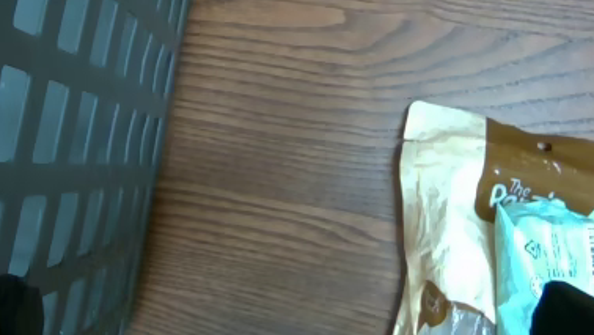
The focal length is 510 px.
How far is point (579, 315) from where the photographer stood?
0.282 ft

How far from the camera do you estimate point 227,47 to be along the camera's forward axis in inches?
12.59

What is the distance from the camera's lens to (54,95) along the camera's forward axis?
0.500ft

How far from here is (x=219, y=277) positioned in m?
0.319

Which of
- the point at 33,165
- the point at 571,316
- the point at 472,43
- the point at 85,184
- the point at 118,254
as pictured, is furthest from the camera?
the point at 472,43

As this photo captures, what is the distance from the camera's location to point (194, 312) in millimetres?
321

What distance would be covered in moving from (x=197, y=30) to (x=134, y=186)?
118mm

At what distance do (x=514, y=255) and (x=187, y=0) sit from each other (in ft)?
0.745

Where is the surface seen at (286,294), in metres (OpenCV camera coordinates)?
(-0.007, 0.076, 0.314)

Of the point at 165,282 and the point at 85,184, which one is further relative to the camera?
the point at 165,282

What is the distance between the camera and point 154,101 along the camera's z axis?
265mm

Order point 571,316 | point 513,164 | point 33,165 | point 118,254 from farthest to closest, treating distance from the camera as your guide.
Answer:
point 513,164
point 118,254
point 33,165
point 571,316

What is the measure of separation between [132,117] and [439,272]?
0.170m

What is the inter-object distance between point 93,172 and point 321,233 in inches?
6.04

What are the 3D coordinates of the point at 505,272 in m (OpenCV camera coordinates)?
(0.098, 0.049, 0.250)

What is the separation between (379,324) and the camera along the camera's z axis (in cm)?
30.8

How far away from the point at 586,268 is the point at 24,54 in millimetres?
261

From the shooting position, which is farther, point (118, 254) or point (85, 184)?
point (118, 254)

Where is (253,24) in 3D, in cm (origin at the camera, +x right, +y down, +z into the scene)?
(-2.8, -9.1, 31.8)

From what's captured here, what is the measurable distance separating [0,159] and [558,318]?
0.133 metres

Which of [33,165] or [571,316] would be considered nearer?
[571,316]

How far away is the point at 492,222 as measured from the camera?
271 millimetres

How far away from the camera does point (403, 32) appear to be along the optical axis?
30.8cm
